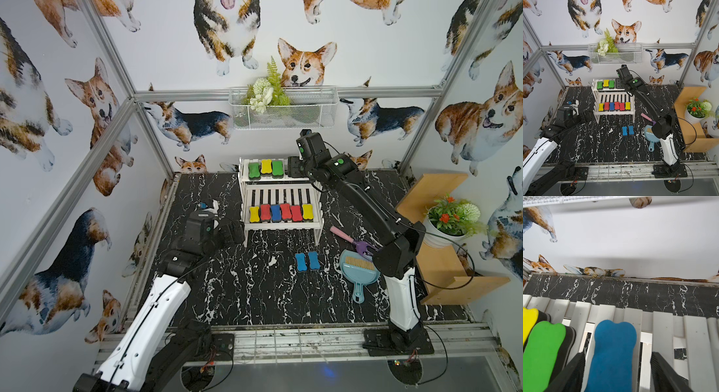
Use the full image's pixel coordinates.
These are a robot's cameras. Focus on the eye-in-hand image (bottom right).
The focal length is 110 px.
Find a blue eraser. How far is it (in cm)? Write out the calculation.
Location: (613, 348)
Edges: (593, 355), (632, 359)
Apparent size = sqrt((632 - 593)**2 + (359 - 355)**2) = 39 px
Actual size ~ 3.4 cm
Depth = focal length * actual size / apparent size = 110 * 3.4 / 39 = 9.6 cm
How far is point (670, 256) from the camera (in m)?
0.37
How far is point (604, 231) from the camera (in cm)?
33.6
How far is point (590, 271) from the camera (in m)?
0.52
